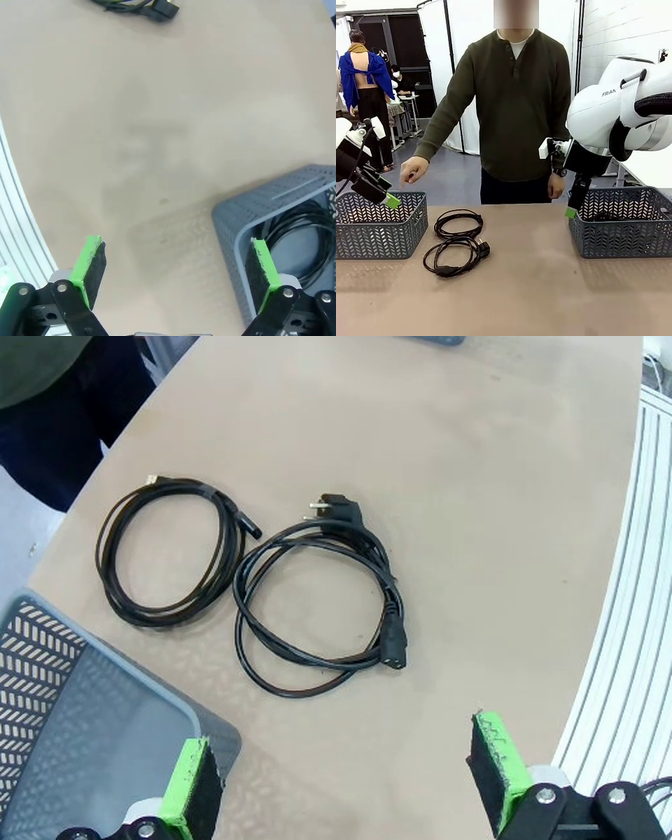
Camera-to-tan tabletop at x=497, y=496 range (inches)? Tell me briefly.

18.8 in from the camera.

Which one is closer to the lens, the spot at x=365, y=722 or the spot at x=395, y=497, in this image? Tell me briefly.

That's the spot at x=365, y=722.

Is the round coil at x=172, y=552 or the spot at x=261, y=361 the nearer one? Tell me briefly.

Closer: the round coil at x=172, y=552

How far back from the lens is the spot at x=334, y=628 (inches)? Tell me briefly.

The camera is 17.0 in from the spot at x=334, y=628.

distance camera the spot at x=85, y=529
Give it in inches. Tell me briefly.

I'd estimate 18.7 in.

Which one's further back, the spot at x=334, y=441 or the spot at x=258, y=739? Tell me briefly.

The spot at x=334, y=441 is more distant.

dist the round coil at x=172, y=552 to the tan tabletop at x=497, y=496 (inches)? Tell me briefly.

roughly 13.7 in

